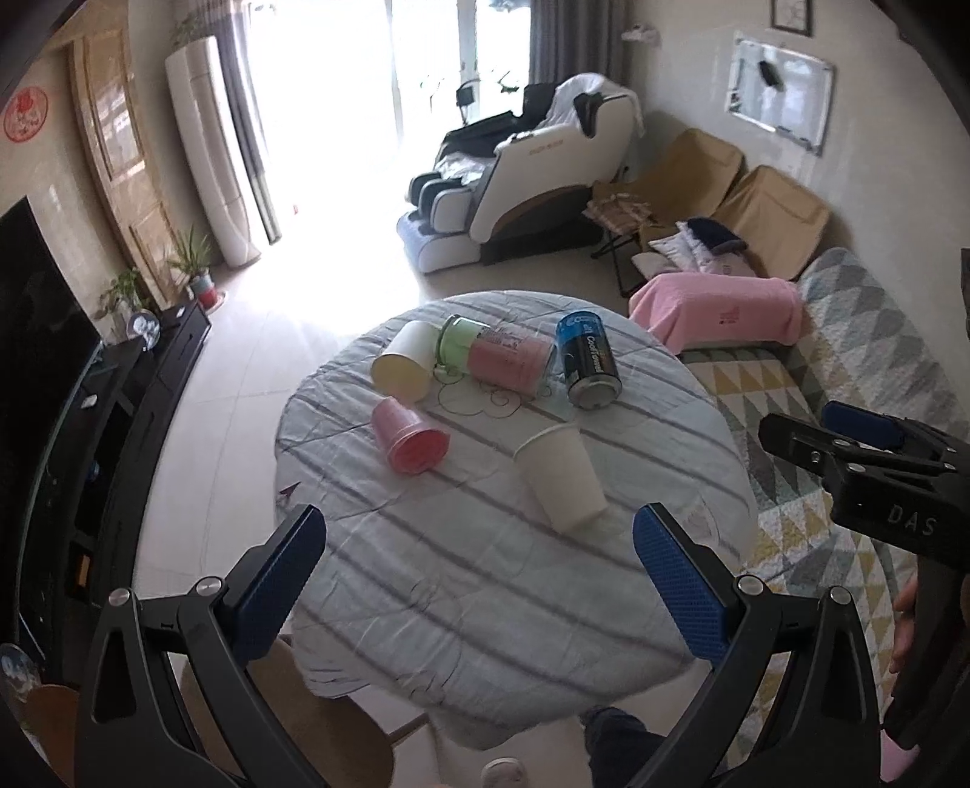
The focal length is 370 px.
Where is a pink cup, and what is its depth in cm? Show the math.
Position in the image: (412, 447)
Endpoints: (371, 416), (437, 463)
Size in pixels = sqrt((437 - 371)**2 + (463 - 416)**2) = 81 px
Physical size ~ 8.5 cm
Depth = focal length * physical size / size in pixels = 370 * 8.5 / 81 = 38.8 cm
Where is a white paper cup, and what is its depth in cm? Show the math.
Position in the image: (553, 464)
Endpoints: (540, 432), (585, 523)
Size in pixels = sqrt((585 - 540)**2 + (523 - 432)**2) = 102 px
Physical size ~ 9.2 cm
Depth = focal length * physical size / size in pixels = 370 * 9.2 / 102 = 33.4 cm
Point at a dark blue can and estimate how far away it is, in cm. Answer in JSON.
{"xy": [594, 384], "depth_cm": 40.0}
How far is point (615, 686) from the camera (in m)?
0.245
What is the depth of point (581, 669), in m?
0.256
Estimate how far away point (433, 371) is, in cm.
44.2
